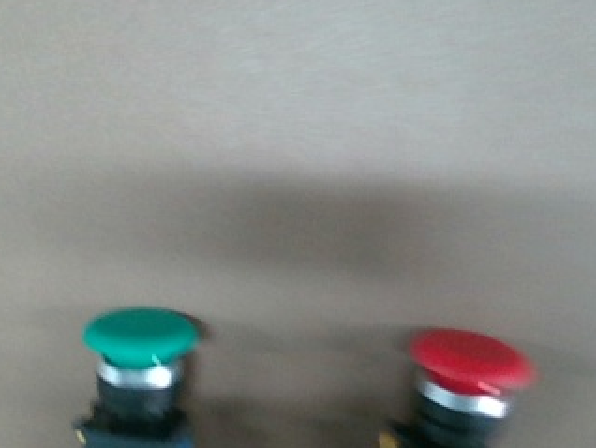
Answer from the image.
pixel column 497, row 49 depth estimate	24.8 cm
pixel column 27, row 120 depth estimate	26.3 cm
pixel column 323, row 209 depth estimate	25.9 cm
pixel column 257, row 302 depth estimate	26.5 cm
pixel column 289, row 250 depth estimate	26.2 cm
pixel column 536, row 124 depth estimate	25.0 cm
